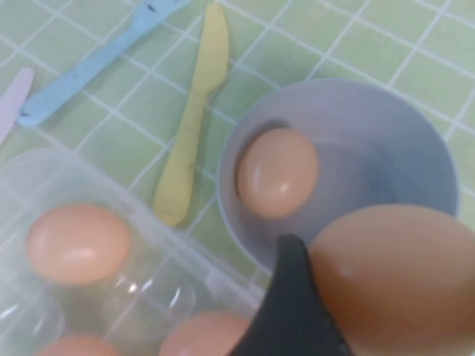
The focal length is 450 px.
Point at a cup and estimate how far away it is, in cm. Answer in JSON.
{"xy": [386, 148], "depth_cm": 26.5}
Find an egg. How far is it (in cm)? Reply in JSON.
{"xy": [393, 275], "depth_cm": 10.1}
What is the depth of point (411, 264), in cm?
10.1
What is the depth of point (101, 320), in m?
0.260
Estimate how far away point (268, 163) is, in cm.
24.5
